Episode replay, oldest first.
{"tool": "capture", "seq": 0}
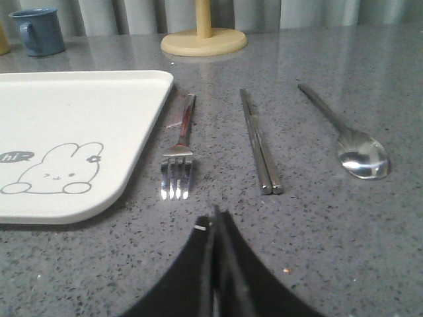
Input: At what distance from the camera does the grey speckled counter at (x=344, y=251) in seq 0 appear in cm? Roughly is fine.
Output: Around 18 centimeters
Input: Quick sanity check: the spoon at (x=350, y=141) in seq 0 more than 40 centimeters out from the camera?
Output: No
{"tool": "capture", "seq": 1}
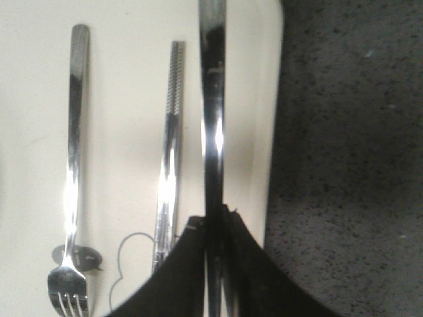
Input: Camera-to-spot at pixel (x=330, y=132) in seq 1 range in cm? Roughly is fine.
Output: Around 19 centimeters
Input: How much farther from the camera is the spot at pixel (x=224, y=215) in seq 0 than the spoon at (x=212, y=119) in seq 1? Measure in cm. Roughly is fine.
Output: 3 centimeters
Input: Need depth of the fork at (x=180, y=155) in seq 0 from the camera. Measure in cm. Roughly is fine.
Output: Around 25 centimeters
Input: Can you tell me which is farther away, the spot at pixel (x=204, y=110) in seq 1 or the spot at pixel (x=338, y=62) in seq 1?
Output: The spot at pixel (x=338, y=62) in seq 1
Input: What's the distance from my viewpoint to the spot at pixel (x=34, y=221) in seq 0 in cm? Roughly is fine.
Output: Around 20 centimeters
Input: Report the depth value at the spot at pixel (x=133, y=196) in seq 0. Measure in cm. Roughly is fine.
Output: Around 23 centimeters
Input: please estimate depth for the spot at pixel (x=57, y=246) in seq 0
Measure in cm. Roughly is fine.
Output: Around 19 centimeters
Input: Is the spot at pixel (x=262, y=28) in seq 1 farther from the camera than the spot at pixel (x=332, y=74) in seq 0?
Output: No
